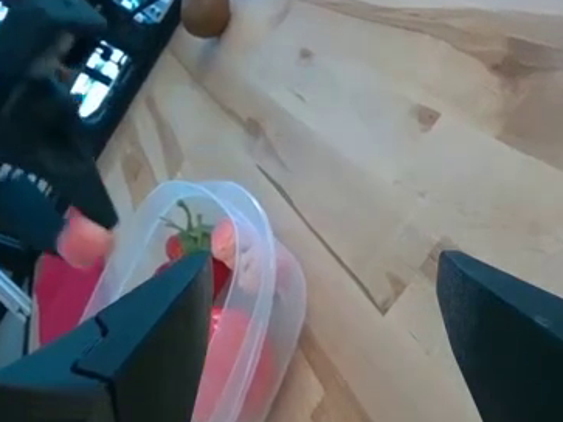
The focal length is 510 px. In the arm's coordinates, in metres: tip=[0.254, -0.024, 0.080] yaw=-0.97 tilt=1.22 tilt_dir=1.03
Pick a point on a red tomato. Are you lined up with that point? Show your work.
Red tomato: pixel (233, 320)
Where the gripper would land if lowered straight down: (553, 367)
Offset right in the image ≈ -0.107 m
Offset up in the image ≈ 0.035 m
Image right, in the arm's axes = (cos(yaw), sin(yaw)) = (cos(-0.97), sin(-0.97)) = (0.565, -0.825)
Image up, in the arm's axes = (-sin(yaw), cos(yaw)) = (0.825, 0.565)
Move = offset right × image right + offset up × image up = -0.107 × (0.565, -0.825) + 0.035 × (0.825, 0.565) = (-0.032, 0.108) m
New position = tip + move = (0.254, -0.024) + (-0.032, 0.108) = (0.222, 0.084) m
Distance to move = √((-0.032)² + 0.108²) = 0.113 m
Lined up (within 0.02 m)? 0.113 ≥ 0.02, so no
